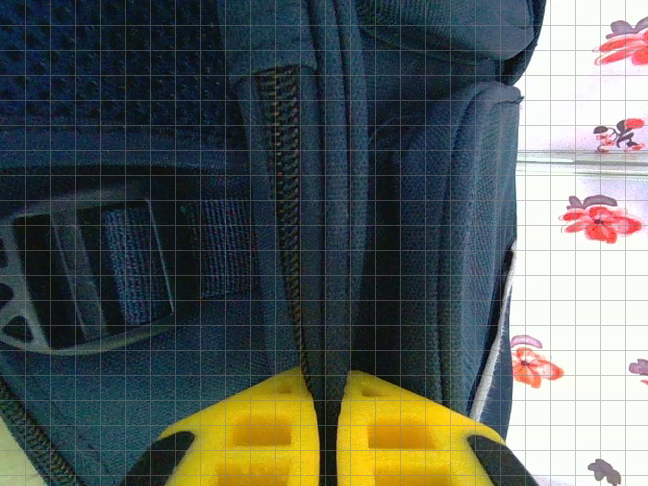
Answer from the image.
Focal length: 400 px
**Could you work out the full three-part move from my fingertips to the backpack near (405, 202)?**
1.7cm to the right, 3.7cm up and 1.3cm forward

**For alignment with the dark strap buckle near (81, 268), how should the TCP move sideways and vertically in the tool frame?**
5.1cm to the left and 2.9cm up

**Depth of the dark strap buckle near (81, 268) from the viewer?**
about 8.0cm

